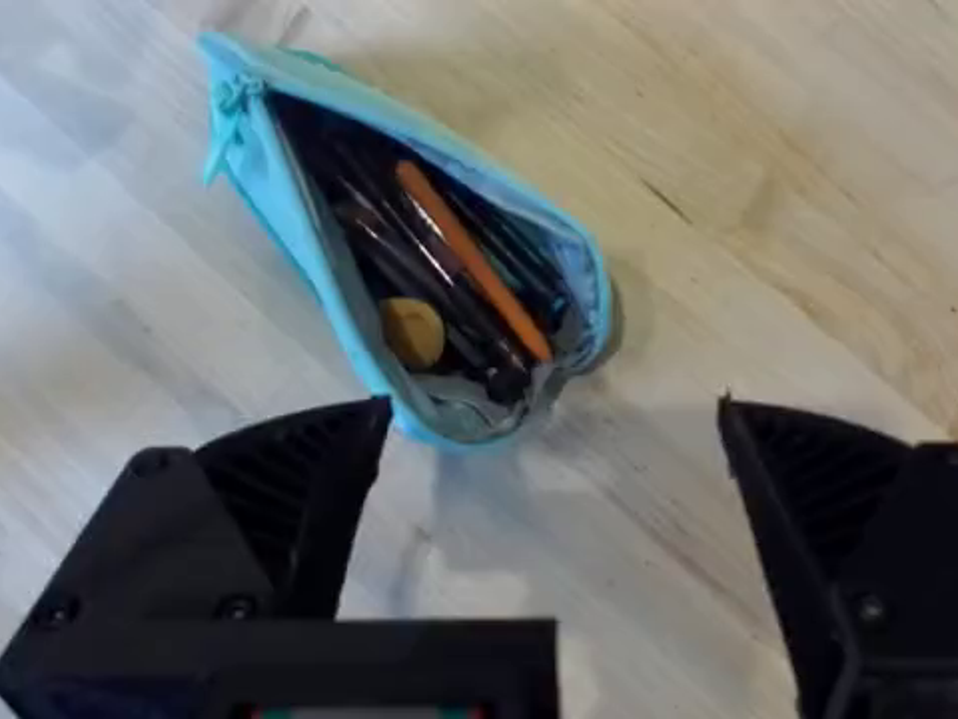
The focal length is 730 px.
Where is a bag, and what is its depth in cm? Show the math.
Position in the image: (569, 270)
Edges: (261, 46), (554, 402)
Span in pixels = √((554 − 261)² + (402 − 46)²) = 461 px
Real span ≈ 20.9 cm
Depth = focal length × real span ÷ span in pixels = 730 × 20.9 ÷ 461 = 33.1 cm
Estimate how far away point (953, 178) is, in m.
0.374
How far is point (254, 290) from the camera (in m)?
0.384
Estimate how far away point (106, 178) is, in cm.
39.2
